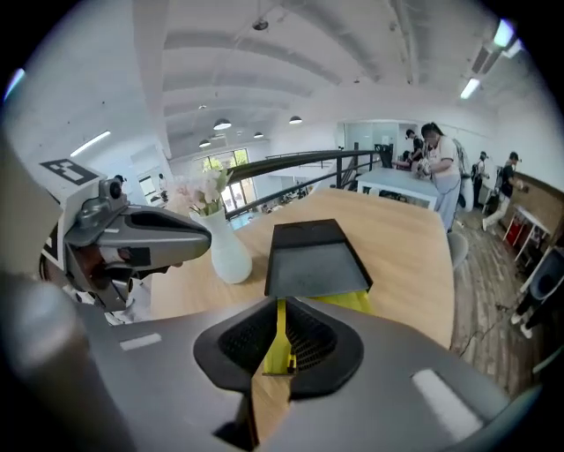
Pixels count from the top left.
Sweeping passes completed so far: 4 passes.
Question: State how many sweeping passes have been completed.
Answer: 4 passes

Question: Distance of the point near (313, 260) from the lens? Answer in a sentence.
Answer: In camera coordinates, the point near (313, 260) has a depth of 11.7 in.

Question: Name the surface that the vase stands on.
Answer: A light wooden table

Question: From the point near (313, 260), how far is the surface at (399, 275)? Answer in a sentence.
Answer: The 3D distance between the point near (313, 260) and the surface at (399, 275) comes to 9.9 in.

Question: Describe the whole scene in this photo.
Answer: A gripper is in the foreground over a wooden table, holding something yellow beside a black dustpan-like tray, with a white vase of flowers and another robotic gripper to the left. Behind the table is a large, bright room with a white ceiling and hanging lamps. Several people are standing or working on the right side of the room.

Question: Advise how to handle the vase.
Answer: Grip it gently around its body and keep it upright so that it doesn't tip or spill its flowers.

